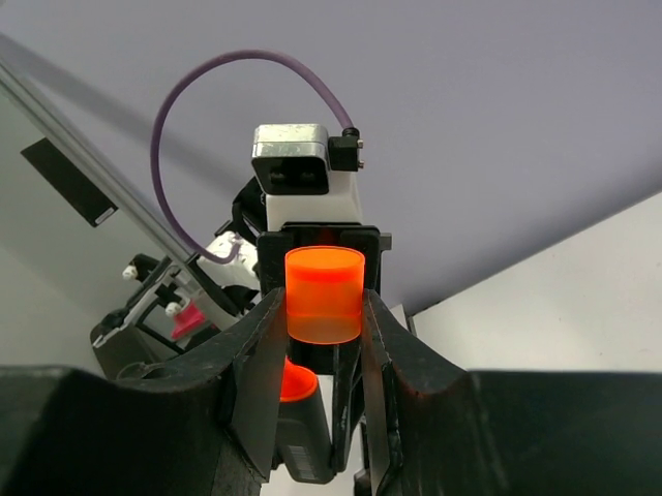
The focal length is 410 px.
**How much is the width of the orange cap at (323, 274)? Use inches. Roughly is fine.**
It measures about 1 in.

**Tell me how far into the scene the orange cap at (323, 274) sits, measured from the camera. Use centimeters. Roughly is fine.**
The depth is 13 cm.

